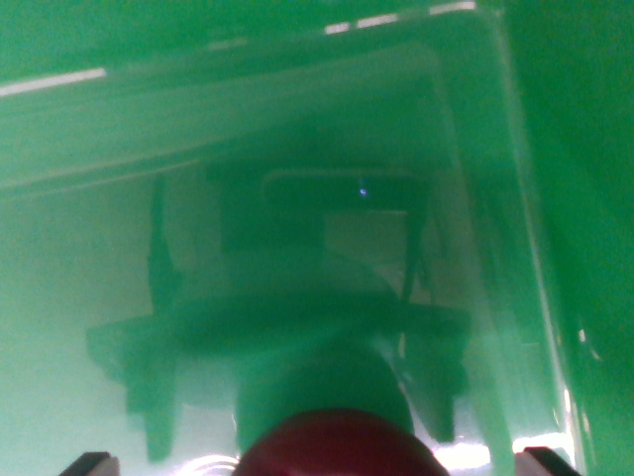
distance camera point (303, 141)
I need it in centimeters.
15.7

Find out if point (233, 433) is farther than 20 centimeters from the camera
No.

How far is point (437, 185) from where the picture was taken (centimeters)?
16.0

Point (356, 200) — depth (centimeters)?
15.9

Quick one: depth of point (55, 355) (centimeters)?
15.6

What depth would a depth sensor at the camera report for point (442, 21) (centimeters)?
15.7

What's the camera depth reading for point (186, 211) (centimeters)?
15.6

